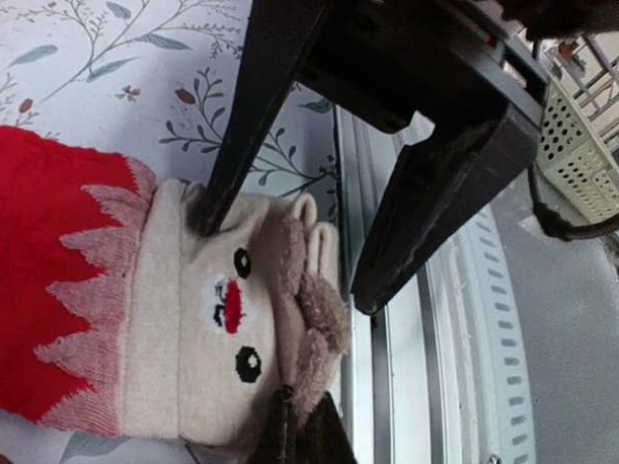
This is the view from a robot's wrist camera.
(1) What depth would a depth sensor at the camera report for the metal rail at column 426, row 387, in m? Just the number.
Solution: 0.128
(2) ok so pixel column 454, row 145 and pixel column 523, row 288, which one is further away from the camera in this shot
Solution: pixel column 523, row 288
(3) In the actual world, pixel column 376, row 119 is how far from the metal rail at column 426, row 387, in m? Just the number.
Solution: 0.112
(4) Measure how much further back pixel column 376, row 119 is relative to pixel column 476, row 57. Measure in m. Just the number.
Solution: 0.051
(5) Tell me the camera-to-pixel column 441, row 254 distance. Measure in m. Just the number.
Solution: 0.169
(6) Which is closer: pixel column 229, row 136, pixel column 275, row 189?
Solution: pixel column 229, row 136
